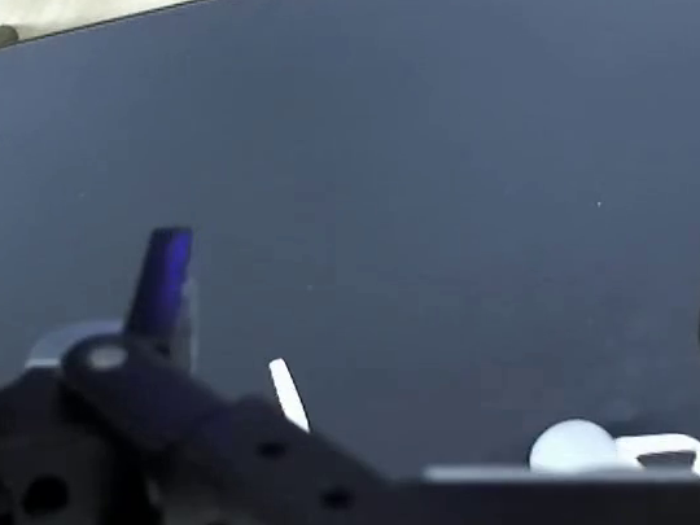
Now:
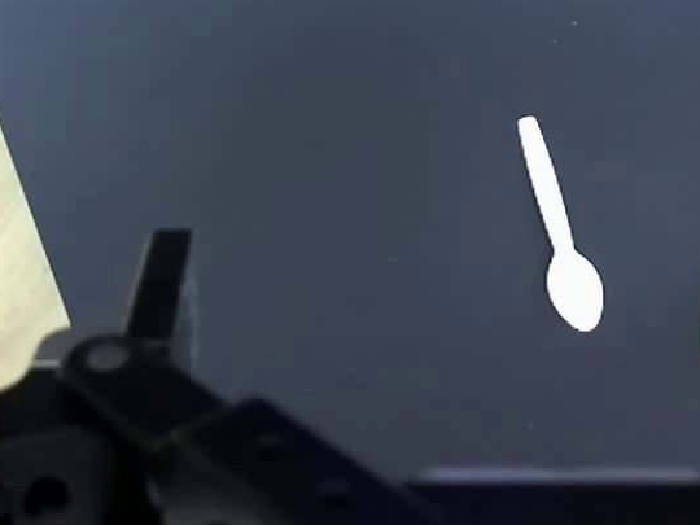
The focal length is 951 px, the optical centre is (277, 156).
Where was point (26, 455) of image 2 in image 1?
on the gripper
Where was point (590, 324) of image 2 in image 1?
hidden
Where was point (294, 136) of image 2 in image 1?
hidden
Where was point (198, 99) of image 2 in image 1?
[5, 351]
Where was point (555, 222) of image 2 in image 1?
hidden
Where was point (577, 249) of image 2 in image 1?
hidden
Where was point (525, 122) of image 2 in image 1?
[275, 363]
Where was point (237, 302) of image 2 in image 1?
hidden
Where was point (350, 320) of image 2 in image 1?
out of view
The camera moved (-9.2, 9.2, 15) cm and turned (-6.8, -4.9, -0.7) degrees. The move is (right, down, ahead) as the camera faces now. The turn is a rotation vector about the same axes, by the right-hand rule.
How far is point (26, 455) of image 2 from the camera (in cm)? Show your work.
Same point in image 1: it moves with the camera, so can't triangulate
Depth by eye ≈ 11.1 cm
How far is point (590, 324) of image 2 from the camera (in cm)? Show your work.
Same point in image 1: hidden, so can't triangulate
Depth by eye ≈ 63.0 cm
